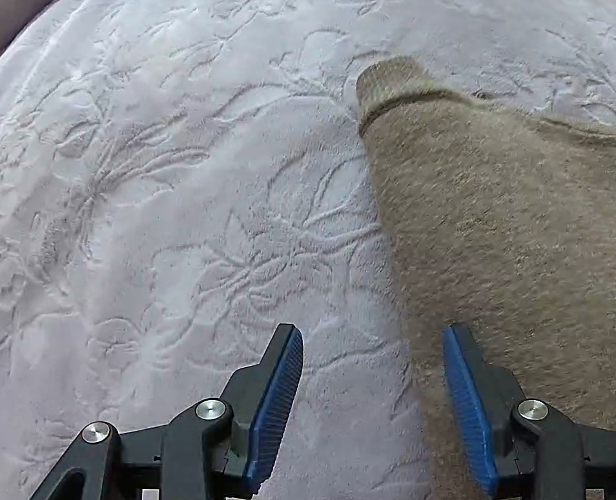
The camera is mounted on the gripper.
more remote of the surface at (33, 270) and the surface at (277, 377)	The surface at (33, 270)
sensor-to-surface at (342, 446) distance	15.2 cm
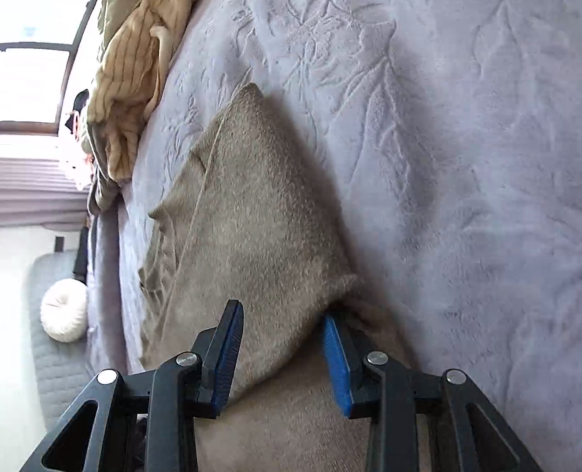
more remote of the surface at (290, 76) and the surface at (93, 336)	The surface at (93, 336)
sensor-to-surface at (472, 290) distance	7.9 cm
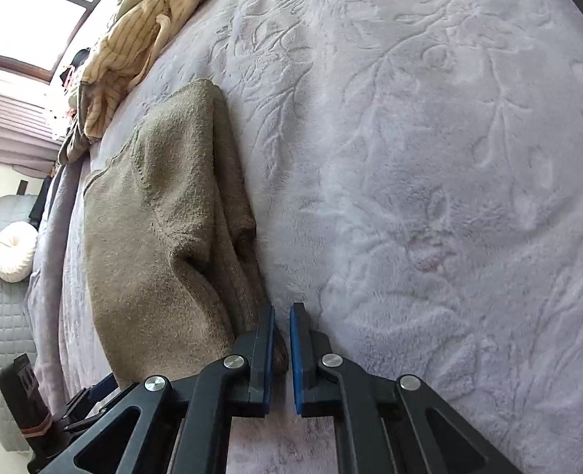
more remote of the surface at (243, 279) and the surface at (387, 99)	The surface at (243, 279)
sensor-to-surface at (99, 187) distance	23.7 cm
